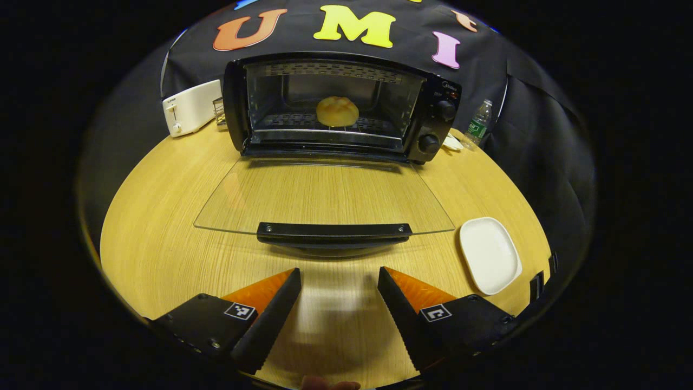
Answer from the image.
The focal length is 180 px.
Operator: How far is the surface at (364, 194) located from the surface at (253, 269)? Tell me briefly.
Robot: About 16 centimeters, straight-line.
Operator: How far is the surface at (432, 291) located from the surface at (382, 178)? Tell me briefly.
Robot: About 19 centimeters, straight-line.
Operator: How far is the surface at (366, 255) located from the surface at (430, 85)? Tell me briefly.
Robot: About 24 centimeters, straight-line.
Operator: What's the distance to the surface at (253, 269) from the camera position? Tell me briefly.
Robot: Roughly 13 centimeters.
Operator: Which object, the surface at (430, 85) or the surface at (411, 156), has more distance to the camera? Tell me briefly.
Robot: The surface at (411, 156) is more distant.
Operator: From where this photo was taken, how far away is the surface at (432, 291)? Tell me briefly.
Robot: The surface at (432, 291) sits about 9 centimeters away.
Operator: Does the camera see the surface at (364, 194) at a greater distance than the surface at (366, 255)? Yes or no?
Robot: yes
